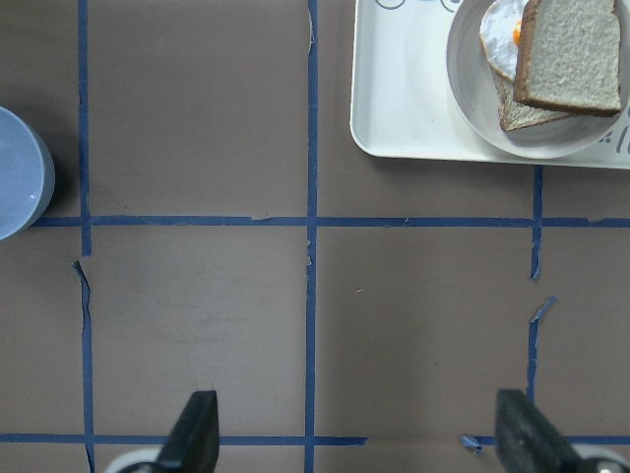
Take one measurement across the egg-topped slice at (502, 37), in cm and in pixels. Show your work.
True size ≈ 3.8 cm
Endpoints: (480, 34), (519, 40)
Apparent size = √((519 - 480)² + (40 - 34)²) = 39 px
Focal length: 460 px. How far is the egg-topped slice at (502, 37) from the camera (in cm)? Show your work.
Depth = focal length × true size / apparent size = 460 × 3.8 / 39 = 44.8 cm
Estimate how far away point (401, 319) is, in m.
0.490
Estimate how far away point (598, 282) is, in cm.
48.9
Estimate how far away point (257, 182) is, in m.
0.481
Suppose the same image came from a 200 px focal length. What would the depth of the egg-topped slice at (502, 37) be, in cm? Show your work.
Depth = focal length × true size / apparent size = 200 × 3.8 / 39 = 19.5 cm
